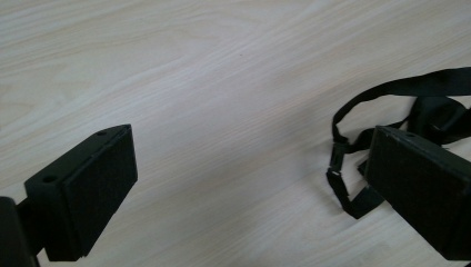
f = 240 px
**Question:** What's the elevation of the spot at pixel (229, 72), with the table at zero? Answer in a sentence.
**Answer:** It's 0 millimetres up.

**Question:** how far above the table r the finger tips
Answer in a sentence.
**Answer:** The tips are 63 millimetres up.

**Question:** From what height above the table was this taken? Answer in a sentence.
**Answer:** The camera is at 171 millimetres.

